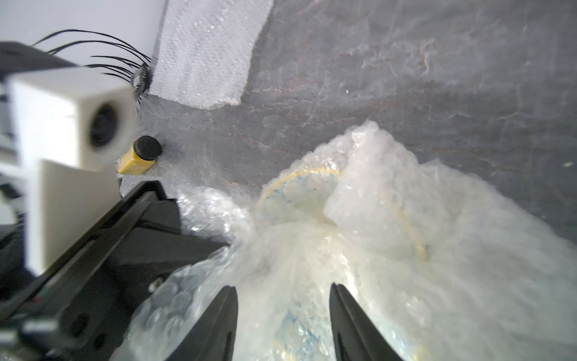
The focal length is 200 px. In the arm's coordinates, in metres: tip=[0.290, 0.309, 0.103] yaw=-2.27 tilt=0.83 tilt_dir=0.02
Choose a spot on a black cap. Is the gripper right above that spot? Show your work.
Black cap: at (142, 153)
Spot straight below the gripper: (349, 256)
Error right in the picture ≈ -0.367 m
Error up in the picture ≈ 0.126 m
Picture right, in the arm's axes = (cos(yaw), sin(yaw)) = (cos(-2.27), sin(-2.27)) = (-0.644, -0.765)
Picture up, in the arm's axes = (-sin(yaw), cos(yaw)) = (0.765, -0.644)
Move = error right × picture right + error up × picture up = -0.367 × (-0.644, -0.765) + 0.126 × (0.765, -0.644) = (0.333, 0.200) m
New position = tip + move = (0.290, 0.309) + (0.333, 0.200) = (0.623, 0.509) m
Distance to move = √(0.333² + 0.200²) = 0.388 m
Lined up (within 0.02 m)? 0.388 ≥ 0.02, so no
